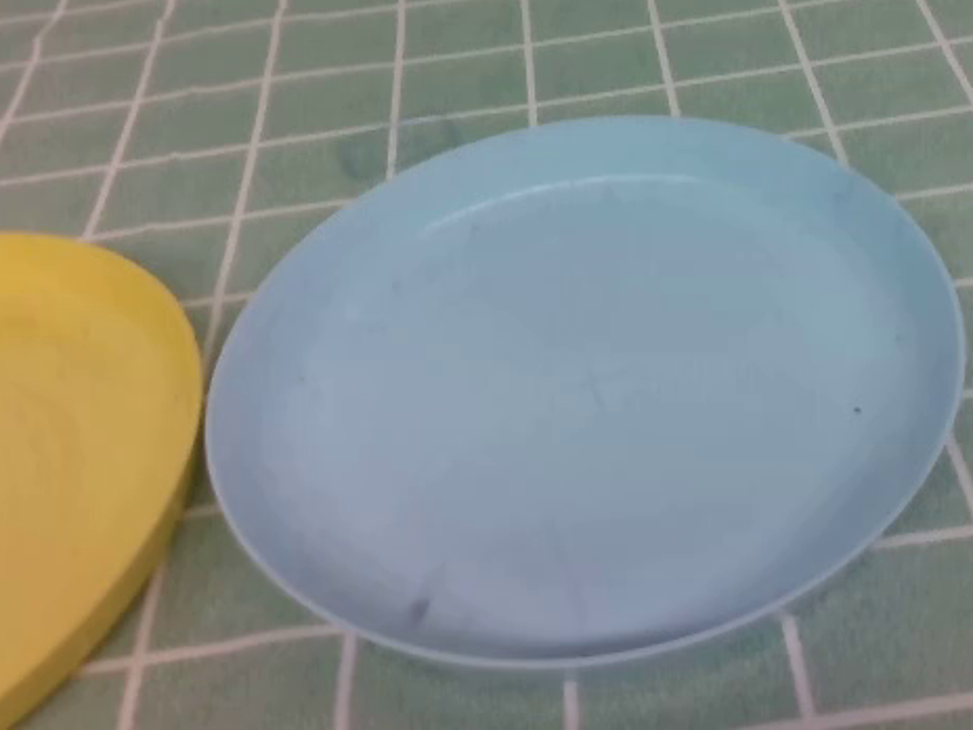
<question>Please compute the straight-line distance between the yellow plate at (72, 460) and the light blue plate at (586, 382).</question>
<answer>5.3 inches</answer>
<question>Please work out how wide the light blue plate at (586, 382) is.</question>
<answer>7.5 inches</answer>
